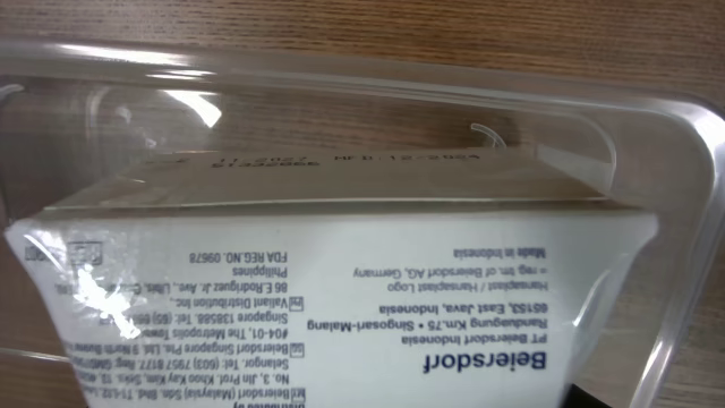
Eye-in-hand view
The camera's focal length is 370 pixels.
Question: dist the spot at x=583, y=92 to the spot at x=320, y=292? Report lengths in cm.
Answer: Approx. 17.4 cm

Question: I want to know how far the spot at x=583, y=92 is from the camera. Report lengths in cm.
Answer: Approx. 16.9 cm

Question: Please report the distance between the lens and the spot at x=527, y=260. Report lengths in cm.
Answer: Approx. 5.1 cm

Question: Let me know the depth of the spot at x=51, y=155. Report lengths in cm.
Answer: Approx. 20.3 cm

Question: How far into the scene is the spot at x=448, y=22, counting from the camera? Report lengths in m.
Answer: Approx. 0.169 m

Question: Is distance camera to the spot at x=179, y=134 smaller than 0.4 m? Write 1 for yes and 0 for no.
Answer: 1

